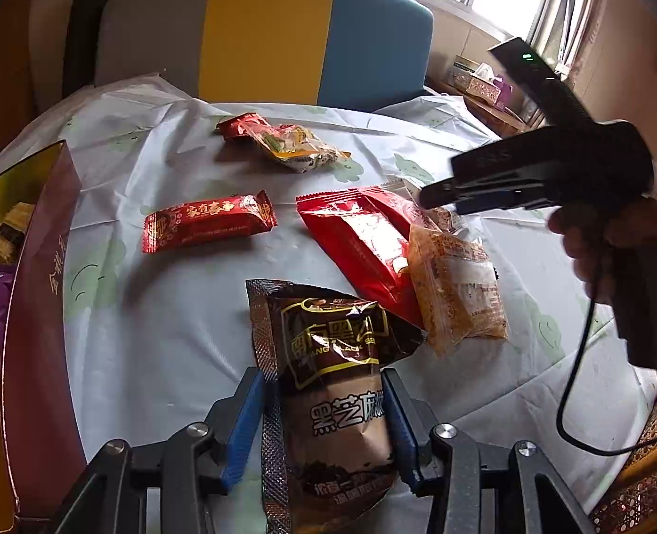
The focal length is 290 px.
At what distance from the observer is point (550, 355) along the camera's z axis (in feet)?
0.547

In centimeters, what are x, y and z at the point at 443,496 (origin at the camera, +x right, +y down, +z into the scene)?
(2.8, 5.2, 4.7)

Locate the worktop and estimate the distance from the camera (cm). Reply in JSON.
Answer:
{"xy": [161, 327], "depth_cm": 12.4}

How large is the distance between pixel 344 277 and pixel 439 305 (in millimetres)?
58

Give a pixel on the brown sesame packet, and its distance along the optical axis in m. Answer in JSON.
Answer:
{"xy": [336, 393], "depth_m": 0.091}

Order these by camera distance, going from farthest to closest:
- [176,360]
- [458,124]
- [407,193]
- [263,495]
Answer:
[458,124] > [407,193] > [176,360] > [263,495]

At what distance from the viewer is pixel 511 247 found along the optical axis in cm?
25.4

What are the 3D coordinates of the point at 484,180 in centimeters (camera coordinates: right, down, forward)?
(8.8, -5.1, 14.1)

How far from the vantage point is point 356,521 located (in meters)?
0.082

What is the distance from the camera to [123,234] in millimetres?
159

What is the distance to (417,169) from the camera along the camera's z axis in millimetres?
310

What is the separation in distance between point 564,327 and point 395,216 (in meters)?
0.187

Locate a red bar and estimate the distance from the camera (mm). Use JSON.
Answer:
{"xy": [208, 221], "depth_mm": 156}

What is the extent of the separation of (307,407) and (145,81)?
78.6cm

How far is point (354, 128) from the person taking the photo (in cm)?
34.5

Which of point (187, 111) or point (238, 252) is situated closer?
point (238, 252)

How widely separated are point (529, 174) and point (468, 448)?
139mm

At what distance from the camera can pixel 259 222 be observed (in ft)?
0.551

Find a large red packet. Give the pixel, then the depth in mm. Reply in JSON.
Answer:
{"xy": [359, 247], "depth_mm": 174}

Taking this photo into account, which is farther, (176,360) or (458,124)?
(458,124)

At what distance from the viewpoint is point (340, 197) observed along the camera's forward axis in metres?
0.209
